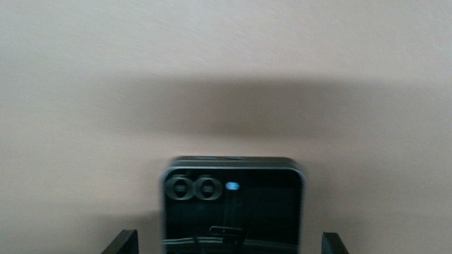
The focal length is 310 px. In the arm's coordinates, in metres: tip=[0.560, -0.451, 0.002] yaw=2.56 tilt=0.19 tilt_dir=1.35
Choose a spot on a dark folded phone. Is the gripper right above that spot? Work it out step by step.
Dark folded phone: at (231, 242)
Where the gripper would land: (231, 238)
Error right in the image: about 0.001 m
Error up in the image: about 0.004 m
Image right, in the arm's axes = (cos(yaw), sin(yaw)) = (cos(2.56), sin(2.56)) = (-0.836, 0.549)
Image up, in the arm's axes = (-sin(yaw), cos(yaw)) = (-0.549, -0.836)
Move = error right * image right + error up * image up = 0.001 * (-0.836, 0.549) + 0.004 * (-0.549, -0.836) = (-0.003, -0.003) m
New position = tip + move = (0.560, -0.451) + (-0.003, -0.003) = (0.557, -0.454) m
Length of the move = sqrt((-0.003)^2 + (-0.003)^2) = 0.004 m
Lined up (within 0.02 m)? 0.004 < 0.02, so yes
